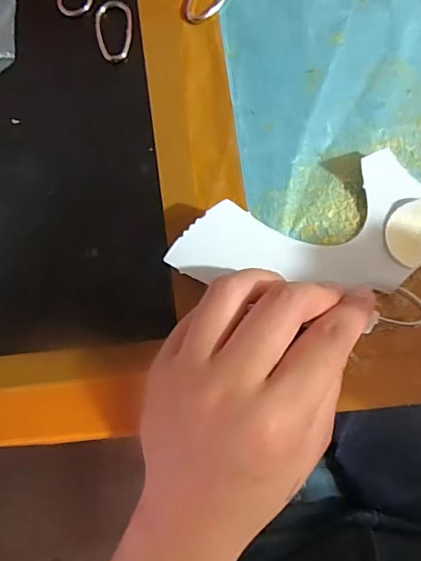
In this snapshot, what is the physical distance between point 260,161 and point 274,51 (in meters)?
0.058

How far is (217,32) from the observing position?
0.252 meters

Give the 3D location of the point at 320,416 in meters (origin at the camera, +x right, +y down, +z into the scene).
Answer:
(0.046, 0.058, 0.192)

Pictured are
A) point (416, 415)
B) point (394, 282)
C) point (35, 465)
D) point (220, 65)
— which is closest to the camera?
point (394, 282)

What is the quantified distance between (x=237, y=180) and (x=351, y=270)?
0.234 feet

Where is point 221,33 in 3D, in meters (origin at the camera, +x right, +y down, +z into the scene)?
(0.005, -0.129, 0.251)

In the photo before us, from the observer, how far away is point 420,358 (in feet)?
0.716

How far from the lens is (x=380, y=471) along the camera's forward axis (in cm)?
34.7

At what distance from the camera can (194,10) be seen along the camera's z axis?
0.254 m

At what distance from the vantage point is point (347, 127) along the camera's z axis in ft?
0.780

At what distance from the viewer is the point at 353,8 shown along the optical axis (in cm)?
24.8

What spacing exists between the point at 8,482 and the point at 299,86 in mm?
945

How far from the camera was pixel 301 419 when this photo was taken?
16.6cm

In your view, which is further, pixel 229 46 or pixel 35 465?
pixel 35 465

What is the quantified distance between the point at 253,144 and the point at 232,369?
123 millimetres

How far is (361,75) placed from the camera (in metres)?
0.242

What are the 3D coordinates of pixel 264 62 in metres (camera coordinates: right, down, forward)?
(0.026, -0.110, 0.245)

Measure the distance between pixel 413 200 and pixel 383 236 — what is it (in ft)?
0.070

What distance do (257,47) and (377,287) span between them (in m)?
0.137

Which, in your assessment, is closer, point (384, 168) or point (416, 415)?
point (384, 168)

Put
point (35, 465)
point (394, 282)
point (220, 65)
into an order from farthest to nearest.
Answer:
1. point (35, 465)
2. point (220, 65)
3. point (394, 282)

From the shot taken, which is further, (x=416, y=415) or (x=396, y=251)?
(x=416, y=415)

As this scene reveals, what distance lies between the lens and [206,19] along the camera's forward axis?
0.830 ft
